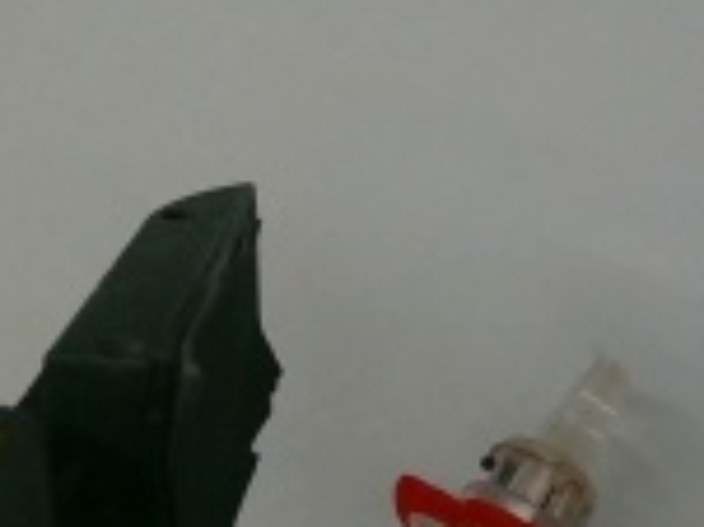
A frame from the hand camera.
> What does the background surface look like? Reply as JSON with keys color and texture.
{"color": "light grey", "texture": "plain, smooth"}
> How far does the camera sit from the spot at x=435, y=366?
14.7 cm.
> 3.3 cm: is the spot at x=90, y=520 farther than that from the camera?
Yes.
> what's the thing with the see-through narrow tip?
not sure, some clear plastic nozzle or tube piece
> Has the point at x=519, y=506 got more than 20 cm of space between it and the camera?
No.
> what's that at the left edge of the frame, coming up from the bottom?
dark gripper finger, by the look of it
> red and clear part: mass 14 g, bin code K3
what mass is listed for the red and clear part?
14 g
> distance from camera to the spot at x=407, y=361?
14.9 cm.
